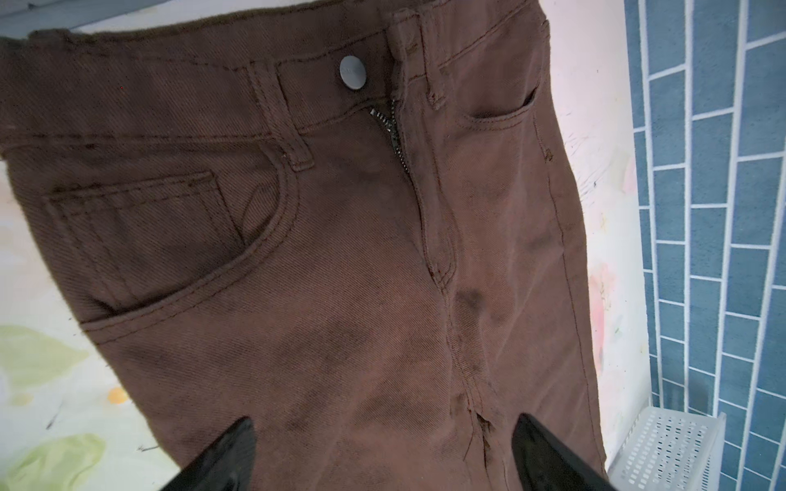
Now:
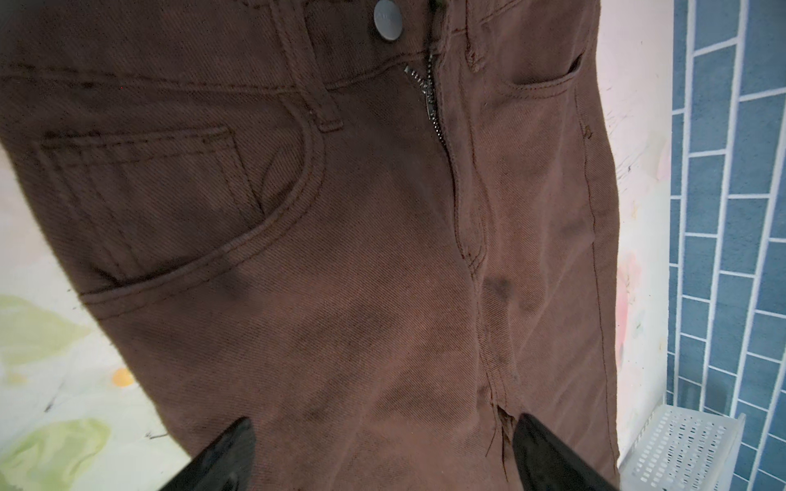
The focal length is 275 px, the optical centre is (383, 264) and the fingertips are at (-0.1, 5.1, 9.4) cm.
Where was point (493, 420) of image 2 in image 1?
[471, 426]
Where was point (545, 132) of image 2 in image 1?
[504, 159]
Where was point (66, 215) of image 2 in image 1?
[69, 256]
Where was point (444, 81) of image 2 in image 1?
[405, 122]
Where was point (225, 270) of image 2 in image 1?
[210, 296]
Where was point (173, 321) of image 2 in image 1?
[163, 343]
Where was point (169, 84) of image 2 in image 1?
[160, 140]
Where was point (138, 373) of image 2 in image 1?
[131, 391]
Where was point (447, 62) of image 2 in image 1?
[407, 105]
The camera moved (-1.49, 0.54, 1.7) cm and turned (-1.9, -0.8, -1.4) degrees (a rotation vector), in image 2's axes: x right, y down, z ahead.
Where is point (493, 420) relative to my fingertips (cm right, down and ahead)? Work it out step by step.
In image 1: (471, 426)
Lens distortion: small
Corrected for the turn = (471, 426) rotated by (1.9, 0.8, 1.4) degrees = (470, 417)
Disparity in x = 470 − 493 = -23 px
Pixels from centre = 470 − 383 = 87 px
Depth = (focal length × move right − pixels from centre × move ahead) / disparity = (275 × (-1.49) − 87 × 1.7) / (-23) = (-409.75 − 147.9) / (-23) = -557.65 / (-23) = 24.2 cm
Right of the camera ≈ 9.7 cm
Down from the camera ≈ 12.7 cm
From the fingertips = (right, down, depth) − fingertips = (9.7, 12.7, 24.2) − (-0.1, 5.1, 9.4) = (9.8, 7.6, 14.8) cm
Between the fingers? no
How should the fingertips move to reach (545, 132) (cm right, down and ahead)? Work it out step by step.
In image 1: (504, 159)
Lens distortion: small
Corrected for the turn = (504, 159) rotated by (1.9, 0.8, 1.4) degrees = (513, 151)
Disparity in x = 513 − 545 = -32 px
Pixels from centre = 513 − 383 = 130 px
Depth = (focal length × move right − pixels from centre × move ahead) / disparity = (275 × (-1.49) − 130 × 1.7) / (-32) = (-409.75 − 221) / (-32) = -630.75 / (-32) = 19.7 cm
Right of the camera ≈ 11.6 cm
Down from the camera ≈ -8.9 cm
From the fingertips = (right, down, depth) − fingertips = (11.6, -8.9, 19.7) − (-0.1, 5.1, 9.4) = (11.7, -14.0, 10.3) cm
Between the fingers? no
